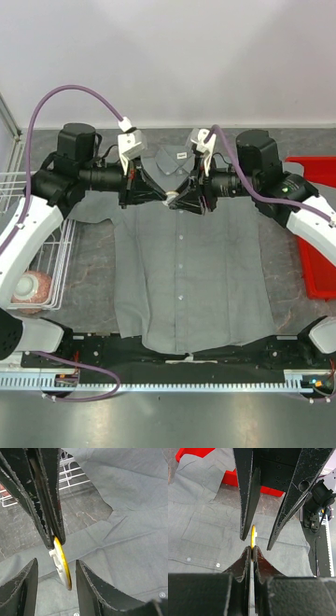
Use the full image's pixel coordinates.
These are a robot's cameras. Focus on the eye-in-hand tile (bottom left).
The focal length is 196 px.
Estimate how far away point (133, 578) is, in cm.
40.9
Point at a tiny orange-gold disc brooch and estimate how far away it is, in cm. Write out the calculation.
Pixel: (61, 562)
Edge pixels: (53, 544), (68, 590)
Size in the image = √((68 - 53)² + (590 - 544)²) = 48 px
Physical size ≈ 3.4 cm
Depth = focal length · physical size / size in the image = 196 · 3.4 / 48 = 13.9 cm
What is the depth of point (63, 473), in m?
0.553
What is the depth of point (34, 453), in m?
0.116
